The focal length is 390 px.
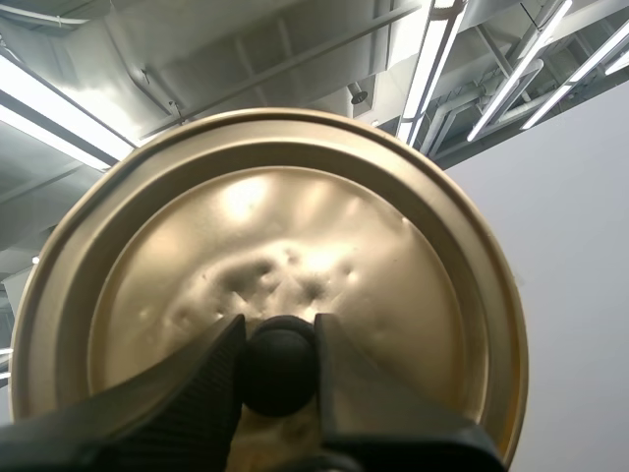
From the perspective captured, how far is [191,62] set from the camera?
1891 mm

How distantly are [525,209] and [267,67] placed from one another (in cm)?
168.8

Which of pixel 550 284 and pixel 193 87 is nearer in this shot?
pixel 550 284

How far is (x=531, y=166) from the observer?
0.806 meters

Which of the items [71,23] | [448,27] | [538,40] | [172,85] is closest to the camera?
[448,27]

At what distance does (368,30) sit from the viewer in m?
2.037

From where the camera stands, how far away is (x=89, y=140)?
122.6 cm

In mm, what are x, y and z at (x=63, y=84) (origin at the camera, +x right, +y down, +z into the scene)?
(-1212, -695, 1799)

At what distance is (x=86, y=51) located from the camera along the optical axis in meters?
1.714

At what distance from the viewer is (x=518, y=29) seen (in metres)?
2.913

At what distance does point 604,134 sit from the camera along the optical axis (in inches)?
30.07

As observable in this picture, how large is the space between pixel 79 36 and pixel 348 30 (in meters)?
1.266

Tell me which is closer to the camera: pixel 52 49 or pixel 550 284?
pixel 550 284

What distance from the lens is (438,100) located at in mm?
3804

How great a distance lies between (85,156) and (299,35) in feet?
3.916

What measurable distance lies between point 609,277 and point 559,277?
8.0 centimetres

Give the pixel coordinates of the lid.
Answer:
(284,225)

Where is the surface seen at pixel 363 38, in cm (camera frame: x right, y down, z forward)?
(23.9, -104.8, 208.3)
